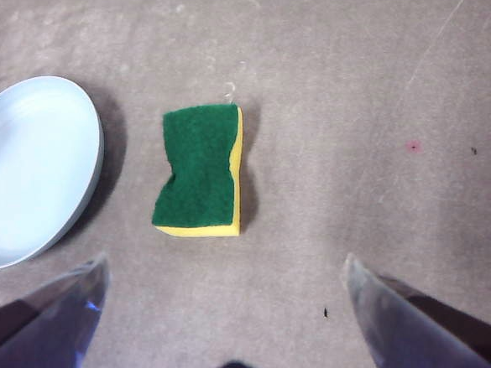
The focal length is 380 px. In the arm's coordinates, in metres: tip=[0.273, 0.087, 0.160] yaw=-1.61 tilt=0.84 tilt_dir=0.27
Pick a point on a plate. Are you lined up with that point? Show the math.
Plate: at (25, 168)
Spot straight below the gripper: (295, 312)
Error right in the image: about -0.266 m
Error up in the image: about 0.148 m
Image right, in the arm's axes = (cos(yaw), sin(yaw)) = (cos(-1.61), sin(-1.61)) = (-0.039, -0.999)
Image up, in the arm's axes = (-sin(yaw), cos(yaw)) = (0.999, -0.039)
Move = error right * image right + error up * image up = -0.266 * (-0.039, -0.999) + 0.148 * (0.999, -0.039) = (0.158, 0.260) m
Target = tip + move = (0.273, 0.087) + (0.158, 0.260) = (0.431, 0.347) m
Length of the move = sqrt(0.158^2 + 0.260^2) = 0.304 m
Lined up (within 0.02 m)? 0.304 >= 0.02, so no
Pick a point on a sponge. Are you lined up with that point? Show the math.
Sponge: at (199, 170)
Spot straight below the gripper: (295, 312)
Error right in the image: about -0.060 m
Error up in the image: about 0.100 m
Image right, in the arm's axes = (cos(yaw), sin(yaw)) = (cos(-1.61), sin(-1.61)) = (-0.039, -0.999)
Image up, in the arm's axes = (-sin(yaw), cos(yaw)) = (0.999, -0.039)
Move = error right * image right + error up * image up = -0.060 * (-0.039, -0.999) + 0.100 * (0.999, -0.039) = (0.102, 0.056) m
Target = tip + move = (0.273, 0.087) + (0.102, 0.056) = (0.375, 0.143) m
Length of the move = sqrt(0.102^2 + 0.056^2) = 0.116 m
Lined up (within 0.02 m)? 0.116 >= 0.02, so no
